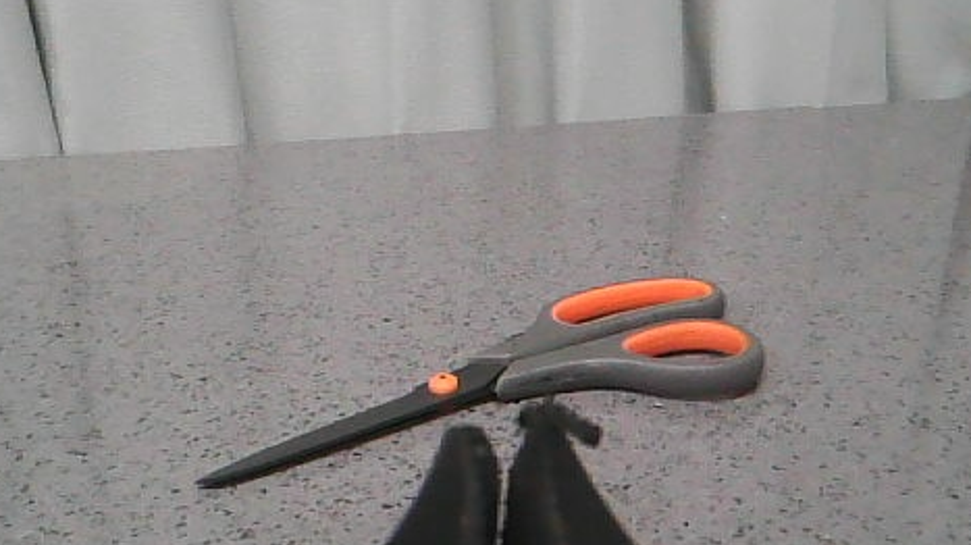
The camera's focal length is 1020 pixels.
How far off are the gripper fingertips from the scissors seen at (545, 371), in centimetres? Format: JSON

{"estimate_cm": 22.5}

